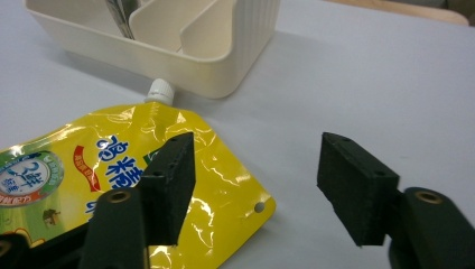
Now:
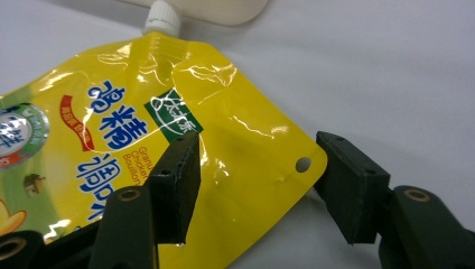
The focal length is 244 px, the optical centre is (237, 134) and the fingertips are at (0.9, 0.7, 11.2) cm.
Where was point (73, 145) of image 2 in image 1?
[83, 186]
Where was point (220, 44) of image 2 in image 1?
[203, 112]
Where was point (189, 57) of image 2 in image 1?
[180, 121]
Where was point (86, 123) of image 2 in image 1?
[95, 169]
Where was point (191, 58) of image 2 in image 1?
[180, 122]
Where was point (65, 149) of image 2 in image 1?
[76, 190]
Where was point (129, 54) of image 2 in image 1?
[132, 116]
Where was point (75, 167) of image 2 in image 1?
[84, 204]
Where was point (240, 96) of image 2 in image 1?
[217, 154]
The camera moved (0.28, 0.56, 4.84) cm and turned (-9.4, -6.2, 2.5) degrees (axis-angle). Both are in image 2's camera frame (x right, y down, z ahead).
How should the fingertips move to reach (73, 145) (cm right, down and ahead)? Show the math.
Match in image 1: (83, 186)
Lens distortion: small
With the camera's turn undone = (83, 186) rotated by (9.4, 6.2, -2.5) degrees = (122, 149)
Parallax in x = 122 - 73 = 49 px
Pixels from centre = 122 - 237 = -115 px
Depth = (focal length * move right - pixels from centre * move ahead) / parallax = (244 * 0.28 - (-115) * 4.84) / 49 = (68.32 - (-556.6)) / 49 = 624.92 / 49 = 12.8 cm
Right of the camera = (x - centre x) * depth / focal length = (73 - 237) * 12.8 / 244 = -8.6 cm
Down from the camera = (y - centre y) * depth / focal length = (145 - 134) * 12.8 / 244 = 0.6 cm
Offset = (right, down, depth) - fingertips = (-8.6, 0.6, 12.8) - (0.9, 0.7, 11.2) = (-9.5, -0.1, 1.6) cm
Between the fingers? no
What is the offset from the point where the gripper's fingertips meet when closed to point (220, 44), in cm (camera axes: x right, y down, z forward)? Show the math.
Match in image 1: (203, 112)
Lens distortion: small
With the camera's turn undone = (203, 112) rotated by (9.4, 6.2, -2.5) degrees = (227, 72)
Parallax in y = 72 - 44 = 28 px
Pixels from centre = 72 - 134 = -62 px
Depth = (focal length * move down - pixels from centre * move ahead) / parallax = (244 * 0.56 - (-62) * 4.84) / 28 = (136.64 - (-300.08)) / 28 = 436.72 / 28 = 15.6 cm
Right of the camera = (x - centre x) * depth / focal length = (220 - 237) * 15.6 / 244 = -1.1 cm
Down from the camera = (y - centre y) * depth / focal length = (44 - 134) * 15.6 / 244 = -5.8 cm
Offset = (right, down, depth) - fingertips = (-1.1, -5.8, 15.6) - (0.9, 0.7, 11.2) = (-2.0, -6.5, 4.4) cm
Between the fingers? no
